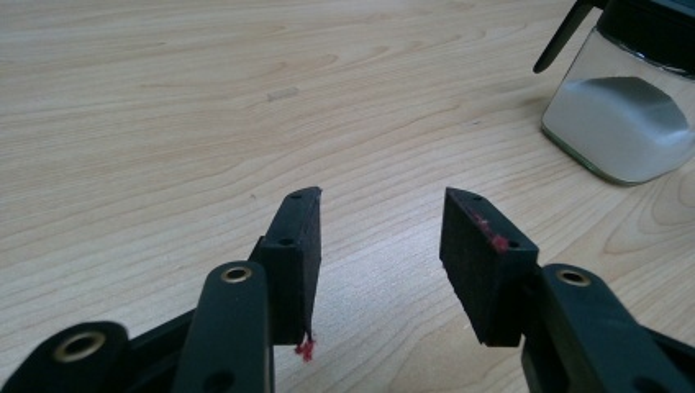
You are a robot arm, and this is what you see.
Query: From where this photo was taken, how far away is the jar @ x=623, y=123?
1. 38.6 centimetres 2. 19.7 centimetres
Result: 2
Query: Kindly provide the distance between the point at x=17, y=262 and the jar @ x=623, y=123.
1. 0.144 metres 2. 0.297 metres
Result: 2
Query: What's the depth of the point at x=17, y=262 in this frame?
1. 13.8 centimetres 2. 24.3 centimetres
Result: 1
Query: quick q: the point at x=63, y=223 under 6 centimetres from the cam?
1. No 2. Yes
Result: 1
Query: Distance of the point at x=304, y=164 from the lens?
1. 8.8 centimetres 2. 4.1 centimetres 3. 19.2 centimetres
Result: 3
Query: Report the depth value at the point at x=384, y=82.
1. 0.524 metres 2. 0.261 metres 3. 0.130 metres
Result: 2
